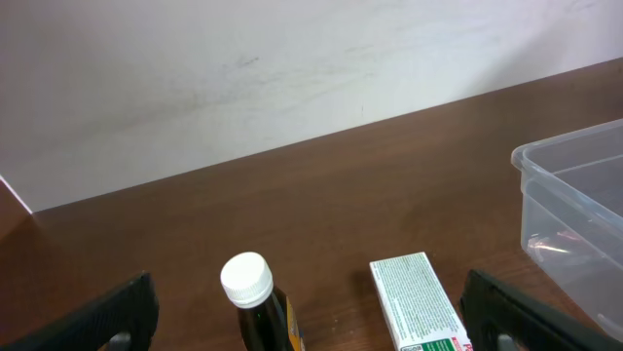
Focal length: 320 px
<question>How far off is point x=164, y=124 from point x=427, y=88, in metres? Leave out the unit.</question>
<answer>0.517</answer>
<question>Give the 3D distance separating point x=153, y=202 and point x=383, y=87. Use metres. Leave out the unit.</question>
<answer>0.481</answer>
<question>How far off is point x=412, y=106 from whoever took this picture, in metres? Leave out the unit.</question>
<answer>0.636</answer>
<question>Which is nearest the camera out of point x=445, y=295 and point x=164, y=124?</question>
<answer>point x=445, y=295</answer>
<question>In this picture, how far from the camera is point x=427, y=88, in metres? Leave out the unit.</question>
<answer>0.621</answer>
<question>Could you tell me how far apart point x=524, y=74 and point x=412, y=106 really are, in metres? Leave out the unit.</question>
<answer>0.232</answer>
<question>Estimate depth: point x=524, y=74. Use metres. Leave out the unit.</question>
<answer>0.626</answer>
